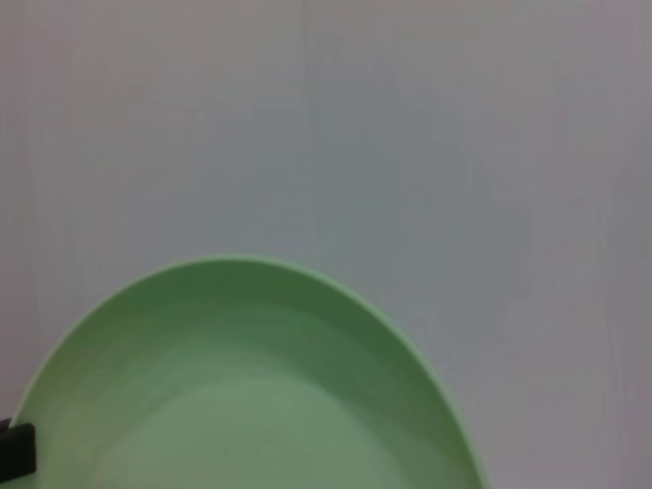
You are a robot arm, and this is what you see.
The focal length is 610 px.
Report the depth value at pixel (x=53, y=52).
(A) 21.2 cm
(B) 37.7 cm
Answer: (B)
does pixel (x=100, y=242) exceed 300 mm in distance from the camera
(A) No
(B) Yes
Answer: (B)
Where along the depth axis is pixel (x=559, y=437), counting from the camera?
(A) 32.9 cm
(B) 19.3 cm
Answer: (A)
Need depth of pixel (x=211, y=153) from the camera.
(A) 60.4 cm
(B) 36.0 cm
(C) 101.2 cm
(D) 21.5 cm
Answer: (B)
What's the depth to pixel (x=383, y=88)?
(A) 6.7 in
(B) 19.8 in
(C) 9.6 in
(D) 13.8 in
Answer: (D)
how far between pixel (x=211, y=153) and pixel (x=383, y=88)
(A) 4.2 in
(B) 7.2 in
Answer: (A)
